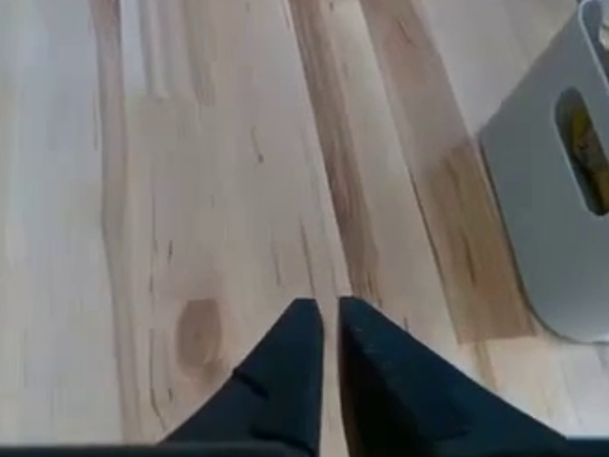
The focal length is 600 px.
3D distance between the surface at (132,80) and the surface at (164,288) = 97 millimetres.
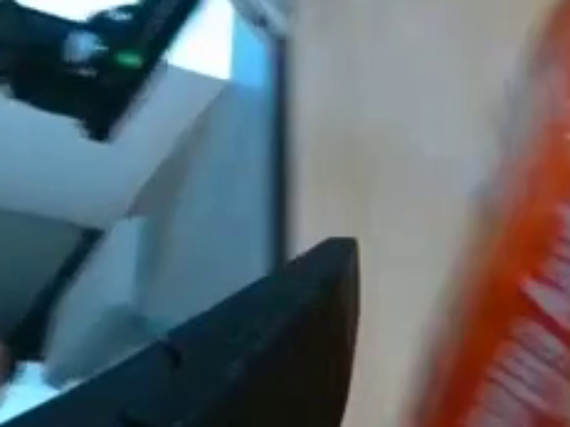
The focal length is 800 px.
3D distance between the surface at (322,381) and the surface at (62,361) = 821 millimetres.
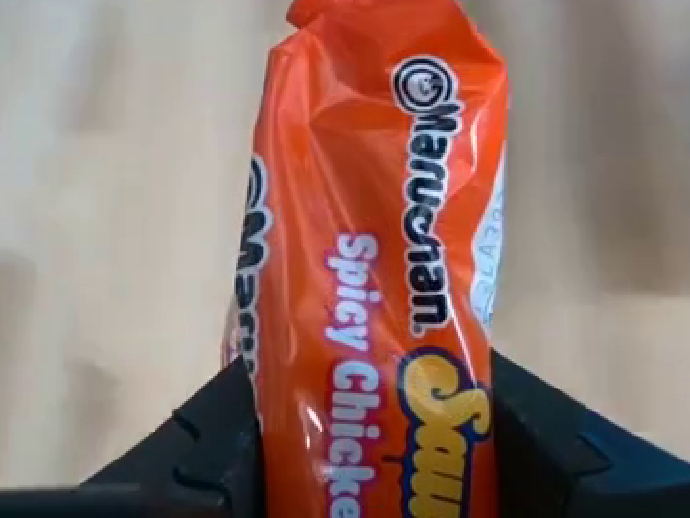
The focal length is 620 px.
3D distance between the surface at (230,48) and the surface at (106,263) = 133 millimetres.
